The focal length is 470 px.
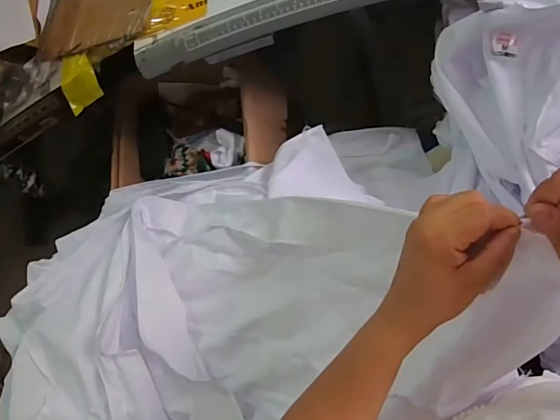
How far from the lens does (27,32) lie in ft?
2.36

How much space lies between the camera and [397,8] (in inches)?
45.54

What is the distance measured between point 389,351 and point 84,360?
454 millimetres

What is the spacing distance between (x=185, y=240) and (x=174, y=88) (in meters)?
0.46

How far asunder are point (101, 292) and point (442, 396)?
0.49m

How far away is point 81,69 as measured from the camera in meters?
0.74

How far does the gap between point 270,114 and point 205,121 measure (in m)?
0.14

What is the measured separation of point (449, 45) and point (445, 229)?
1.278ft

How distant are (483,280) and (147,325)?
1.426 ft

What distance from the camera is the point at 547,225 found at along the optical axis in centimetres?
23.6

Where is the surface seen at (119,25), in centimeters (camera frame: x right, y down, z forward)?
(-27.1, -30.8, 69.9)

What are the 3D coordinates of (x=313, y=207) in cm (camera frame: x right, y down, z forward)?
(3.7, -0.2, 52.2)

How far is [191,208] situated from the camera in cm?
72.5

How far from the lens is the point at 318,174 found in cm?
68.5

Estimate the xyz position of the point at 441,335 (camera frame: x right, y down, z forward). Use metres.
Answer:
(0.153, 0.119, 0.412)

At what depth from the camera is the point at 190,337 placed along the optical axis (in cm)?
60.8

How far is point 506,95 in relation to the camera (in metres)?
0.52

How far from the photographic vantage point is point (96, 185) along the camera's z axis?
1567mm
